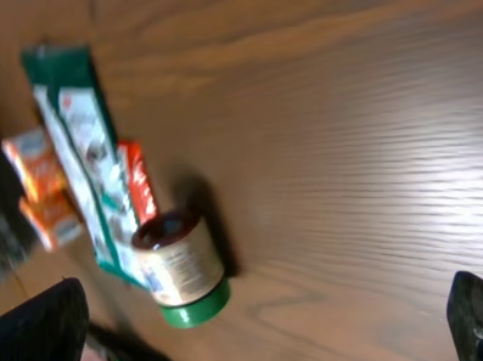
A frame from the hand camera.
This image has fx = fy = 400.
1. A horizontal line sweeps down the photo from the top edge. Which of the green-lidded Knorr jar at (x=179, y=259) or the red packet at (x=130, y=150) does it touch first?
the red packet
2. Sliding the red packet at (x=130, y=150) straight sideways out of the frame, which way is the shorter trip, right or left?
left
